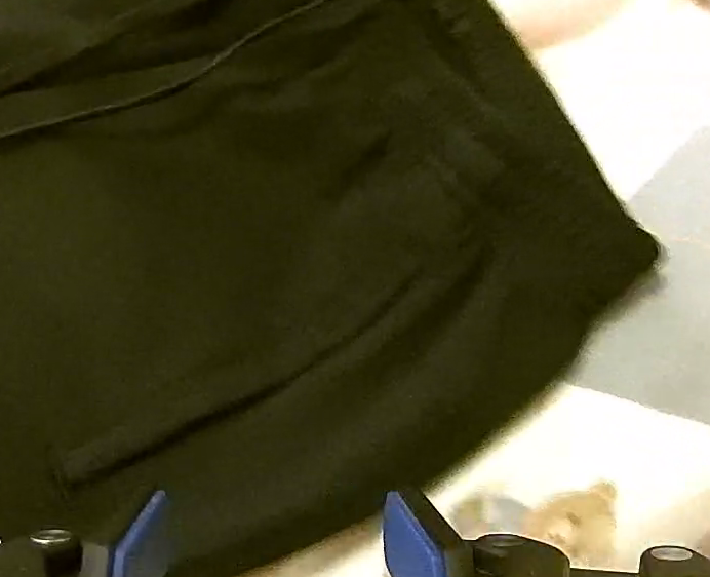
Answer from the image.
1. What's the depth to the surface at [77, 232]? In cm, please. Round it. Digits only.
27
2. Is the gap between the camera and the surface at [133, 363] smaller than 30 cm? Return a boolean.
True
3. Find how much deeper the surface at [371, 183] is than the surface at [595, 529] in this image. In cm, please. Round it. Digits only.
4
